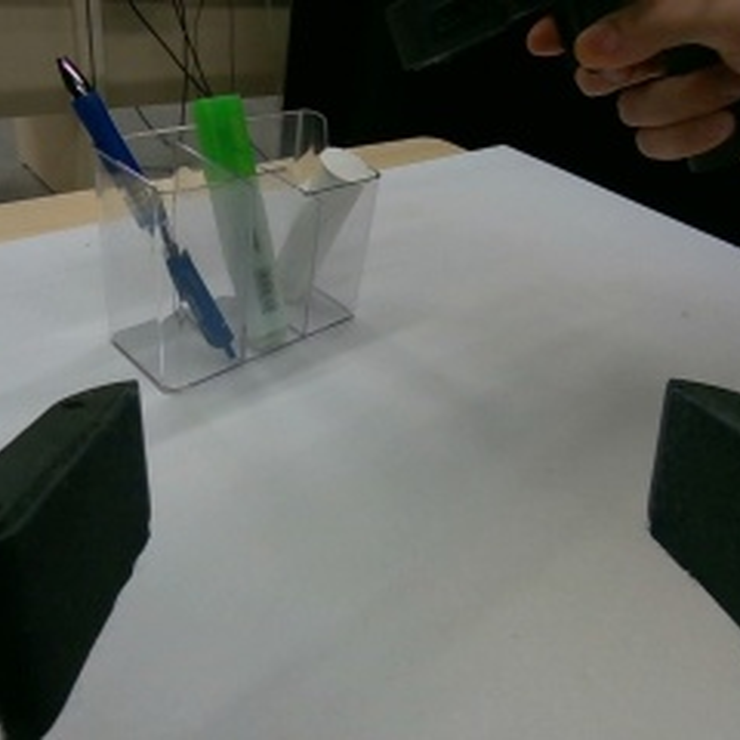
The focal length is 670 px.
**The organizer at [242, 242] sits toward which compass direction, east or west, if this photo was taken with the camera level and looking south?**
East

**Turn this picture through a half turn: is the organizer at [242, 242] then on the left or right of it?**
Right

